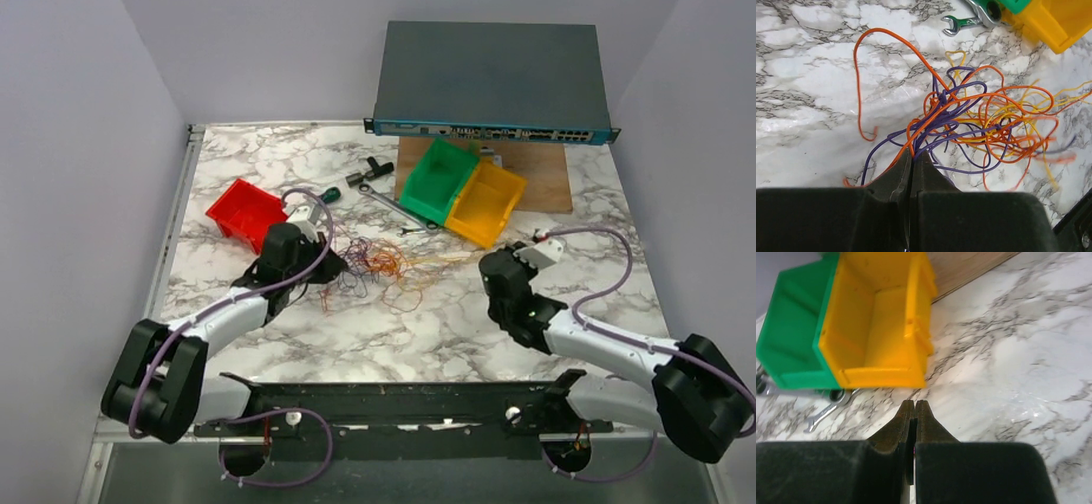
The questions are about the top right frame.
The wrench near <961, 24> is how far from the camera, in cm? Answer: 26.4 cm
Pixel <857, 35> is how far from the camera, in cm? Answer: 19.9 cm
Determine whether pixel <1056, 124> is positioned at a distance of less than 90 cm from the camera. Write 1 for yes and 0 for no. Answer: 1
Could you estimate how far pixel <1031, 27> is from the camera, in cm? Answer: 29.6 cm
please estimate depth for pixel <872, 140>
[cm] Answer: 20.2 cm
How far is pixel <851, 151> from where the picture was taken, in cm? Answer: 19.1 cm
